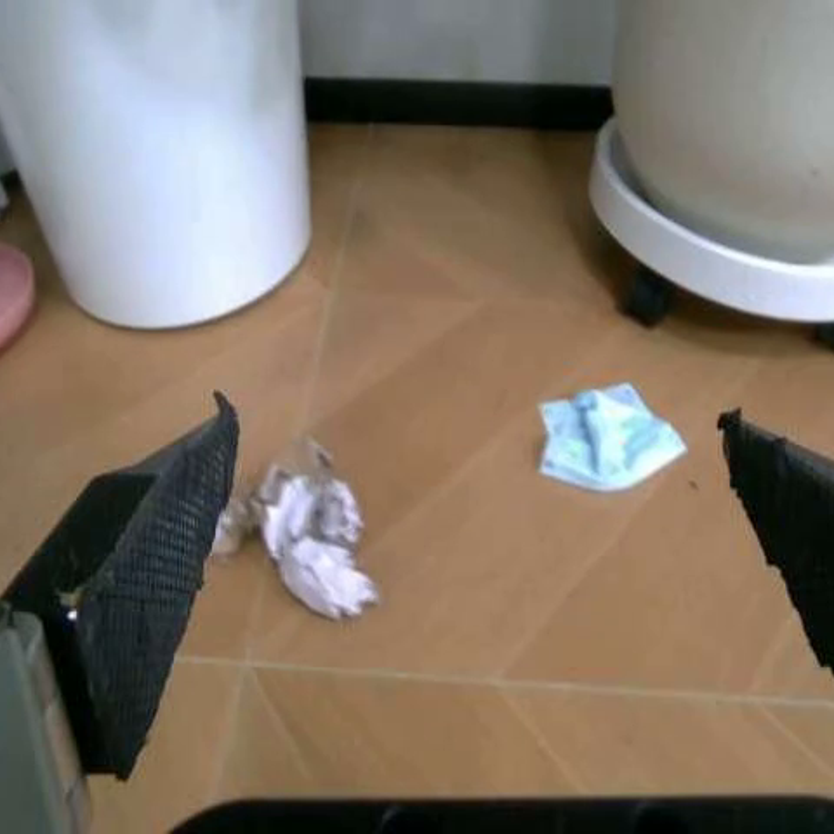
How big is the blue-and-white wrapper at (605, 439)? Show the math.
Actual span: about 14.8 cm
Opposite edges: (543, 450), (675, 427)
Apparent span = sqrt((675 - 543)^2 + (450 - 427)^2) = 134 px
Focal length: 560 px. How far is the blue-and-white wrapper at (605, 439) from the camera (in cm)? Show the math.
Distance from the camera = focal length * actual span / apparent span = 560 * 14.8 / 134 = 61.9 cm
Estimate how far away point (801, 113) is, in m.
0.510
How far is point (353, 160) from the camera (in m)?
0.944
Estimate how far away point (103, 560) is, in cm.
7.6
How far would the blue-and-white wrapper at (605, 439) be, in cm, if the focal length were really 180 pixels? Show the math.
Distance from the camera = focal length * actual span / apparent span = 180 * 14.8 / 134 = 19.9 cm
